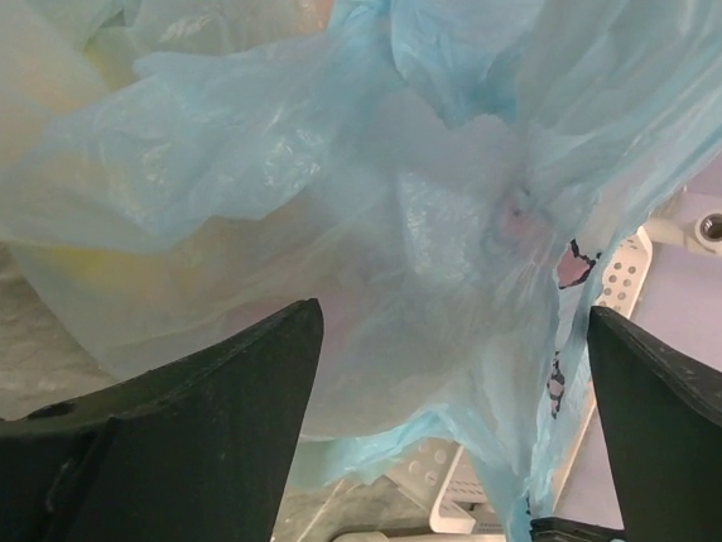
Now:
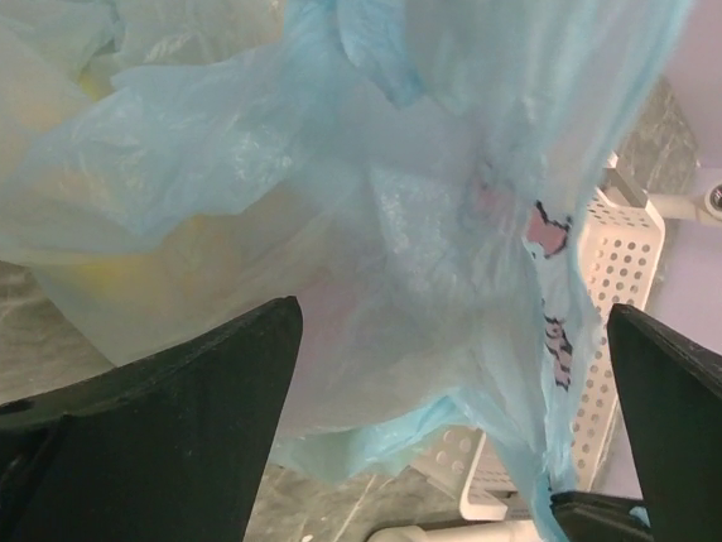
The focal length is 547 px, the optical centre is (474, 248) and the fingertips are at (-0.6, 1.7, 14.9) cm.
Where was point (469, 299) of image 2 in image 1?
[484, 324]
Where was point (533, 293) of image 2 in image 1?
[549, 325]
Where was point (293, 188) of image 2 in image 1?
[312, 195]
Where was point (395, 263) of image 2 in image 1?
[414, 282]
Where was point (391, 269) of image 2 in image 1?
[409, 287]
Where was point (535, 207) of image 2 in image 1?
[570, 241]
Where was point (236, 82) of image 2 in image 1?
[266, 79]
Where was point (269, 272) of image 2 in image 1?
[275, 277]
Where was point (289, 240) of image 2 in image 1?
[301, 248]
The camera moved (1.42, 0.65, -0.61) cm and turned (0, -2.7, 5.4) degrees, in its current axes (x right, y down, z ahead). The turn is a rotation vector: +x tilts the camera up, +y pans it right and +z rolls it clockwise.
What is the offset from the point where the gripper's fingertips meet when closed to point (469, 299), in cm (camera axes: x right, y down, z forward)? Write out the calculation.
Match in image 1: (484, 324)
Lens distortion: small
Corrected for the turn = (484, 324) rotated by (0, 2.7, -5.4) degrees = (517, 322)
Shift in x = 517 − 469 = 48 px
Pixels from centre = 517 − 474 = 43 px
Depth = (focal length × move right − pixels from centre × move ahead) ÷ shift = (547 × 1.42 − 43 × (-0.61)) ÷ 48 = (776.74 − (-26.23)) ÷ 48 = 802.97 ÷ 48 = 16.7 cm
Right of the camera = (x − centre x) × depth ÷ focal length = (469 − 474) × 16.7 ÷ 547 = -0.2 cm
Down from the camera = (y − centre y) × depth ÷ focal length = (299 − 248) × 16.7 ÷ 547 = 1.6 cm
Offset = (right, down, depth) − fingertips = (-0.2, 1.6, 16.7) − (-0.6, 1.7, 14.9) = (0.4, -0.1, 1.8) cm
Is that point where the fingertips would close? maybe
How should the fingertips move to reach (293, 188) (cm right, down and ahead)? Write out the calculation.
Match in image 1: (312, 195)
Lens distortion: small
Corrected for the turn = (312, 195) rotated by (0, 2.7, -5.4) degrees = (335, 210)
Shift in x = 335 − 293 = 42 px
Pixels from centre = 335 − 474 = -139 px
Depth = (focal length × move right − pixels from centre × move ahead) ÷ shift = (547 × 1.42 − (-139) × (-0.61)) ÷ 42 = (776.74 − 84.79) ÷ 42 = 691.95 ÷ 42 = 16.5 cm
Right of the camera = (x − centre x) × depth ÷ focal length = (293 − 474) × 16.5 ÷ 547 = -5.5 cm
Down from the camera = (y − centre y) × depth ÷ focal length = (188 − 248) × 16.5 ÷ 547 = -1.8 cm
Offset = (right, down, depth) − fingertips = (-5.5, -1.8, 16.5) − (-0.6, 1.7, 14.9) = (-4.9, -3.5, 1.6) cm
Is that point where the fingertips would close? no
